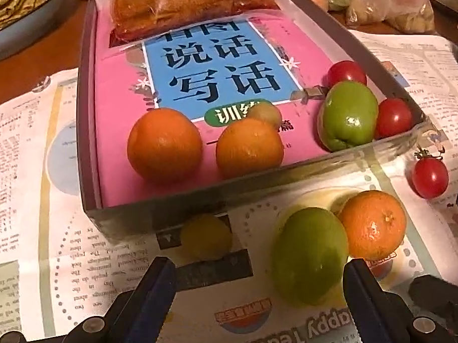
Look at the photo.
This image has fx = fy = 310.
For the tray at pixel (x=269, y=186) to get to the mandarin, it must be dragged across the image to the right.
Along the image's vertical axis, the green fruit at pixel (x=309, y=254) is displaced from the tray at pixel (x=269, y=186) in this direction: down.
